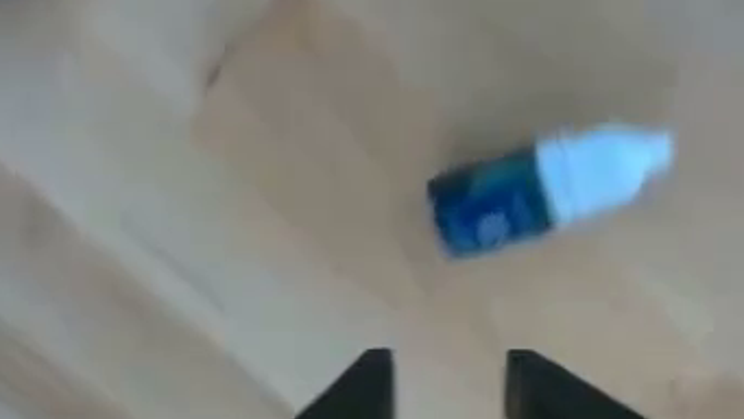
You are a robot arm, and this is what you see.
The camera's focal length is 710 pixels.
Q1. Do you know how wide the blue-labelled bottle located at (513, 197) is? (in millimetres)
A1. 18 millimetres

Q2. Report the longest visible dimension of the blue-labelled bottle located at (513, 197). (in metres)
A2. 0.052 metres

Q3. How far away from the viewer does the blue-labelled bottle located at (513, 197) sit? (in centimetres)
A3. 14.3 centimetres

